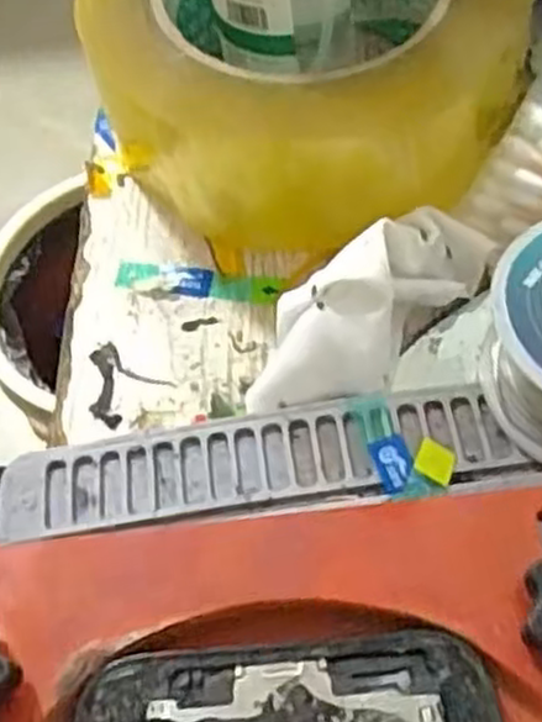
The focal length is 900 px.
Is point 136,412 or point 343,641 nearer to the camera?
point 343,641

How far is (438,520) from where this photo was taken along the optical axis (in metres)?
0.190

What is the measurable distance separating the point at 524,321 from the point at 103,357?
0.108 meters

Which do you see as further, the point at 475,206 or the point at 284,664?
the point at 475,206

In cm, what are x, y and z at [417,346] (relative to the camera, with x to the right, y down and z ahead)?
(3.8, -0.4, 23.4)

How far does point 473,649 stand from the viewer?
177 millimetres

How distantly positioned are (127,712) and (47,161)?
3.819ft

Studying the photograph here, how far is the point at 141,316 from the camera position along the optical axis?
0.245 m

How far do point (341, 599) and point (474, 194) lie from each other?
113mm

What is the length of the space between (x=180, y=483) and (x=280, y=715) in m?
0.061

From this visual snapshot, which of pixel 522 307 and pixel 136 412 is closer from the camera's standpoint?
pixel 522 307

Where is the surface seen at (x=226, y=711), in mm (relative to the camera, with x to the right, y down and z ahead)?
(-8, 64, 173)

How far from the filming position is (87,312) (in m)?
0.245

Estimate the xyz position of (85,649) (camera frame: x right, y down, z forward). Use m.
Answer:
(-0.035, 0.054, 0.178)

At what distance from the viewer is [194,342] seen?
0.241m

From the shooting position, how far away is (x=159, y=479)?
21.7cm

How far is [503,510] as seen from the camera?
191 millimetres

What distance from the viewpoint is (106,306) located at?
0.246m

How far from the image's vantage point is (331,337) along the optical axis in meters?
0.219

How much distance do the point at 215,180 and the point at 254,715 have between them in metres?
0.149

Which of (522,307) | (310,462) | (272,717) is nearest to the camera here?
(272,717)

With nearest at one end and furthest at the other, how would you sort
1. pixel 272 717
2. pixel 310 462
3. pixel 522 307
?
pixel 272 717 → pixel 522 307 → pixel 310 462
